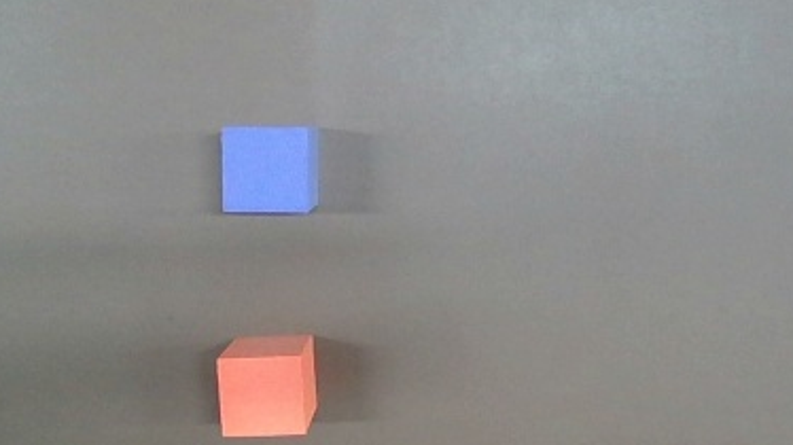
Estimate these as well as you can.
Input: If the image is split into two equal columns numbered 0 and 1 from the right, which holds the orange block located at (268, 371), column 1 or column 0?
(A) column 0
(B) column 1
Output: B
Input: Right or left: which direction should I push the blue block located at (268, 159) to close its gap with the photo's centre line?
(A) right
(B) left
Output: A
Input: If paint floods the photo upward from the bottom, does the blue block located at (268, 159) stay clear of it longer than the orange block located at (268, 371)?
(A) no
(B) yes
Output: B
